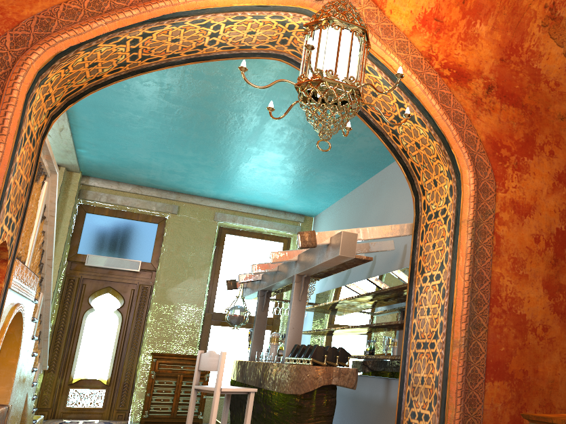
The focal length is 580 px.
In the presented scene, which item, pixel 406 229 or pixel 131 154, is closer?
pixel 406 229

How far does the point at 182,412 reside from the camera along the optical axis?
11345 mm

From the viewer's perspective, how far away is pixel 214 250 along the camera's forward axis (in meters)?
12.7

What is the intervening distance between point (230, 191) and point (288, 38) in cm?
627

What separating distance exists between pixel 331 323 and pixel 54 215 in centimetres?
489

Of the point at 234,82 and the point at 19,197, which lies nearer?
the point at 19,197

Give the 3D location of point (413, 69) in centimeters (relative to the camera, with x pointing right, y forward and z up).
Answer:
(120, 551, 138)

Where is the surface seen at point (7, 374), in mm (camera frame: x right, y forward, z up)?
(-2588, 6568, -1617)

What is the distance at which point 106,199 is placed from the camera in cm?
1234

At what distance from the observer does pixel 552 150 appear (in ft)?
19.0

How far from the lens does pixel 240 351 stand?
1241 centimetres

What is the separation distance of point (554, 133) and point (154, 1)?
3.99 m

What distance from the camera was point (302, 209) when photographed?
41.7 ft

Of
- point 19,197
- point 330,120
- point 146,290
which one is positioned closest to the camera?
point 330,120

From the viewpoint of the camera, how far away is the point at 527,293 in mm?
5342

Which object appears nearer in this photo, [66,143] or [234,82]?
[234,82]

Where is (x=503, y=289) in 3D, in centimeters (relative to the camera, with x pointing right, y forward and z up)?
(211, 528, -75)

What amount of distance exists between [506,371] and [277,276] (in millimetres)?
4046

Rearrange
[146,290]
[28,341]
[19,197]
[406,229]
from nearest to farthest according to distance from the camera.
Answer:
[19,197]
[406,229]
[28,341]
[146,290]

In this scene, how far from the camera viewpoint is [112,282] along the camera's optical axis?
12338 mm

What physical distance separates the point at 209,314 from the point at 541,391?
325 inches

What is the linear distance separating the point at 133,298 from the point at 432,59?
855 cm

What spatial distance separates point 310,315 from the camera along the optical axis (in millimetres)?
12041
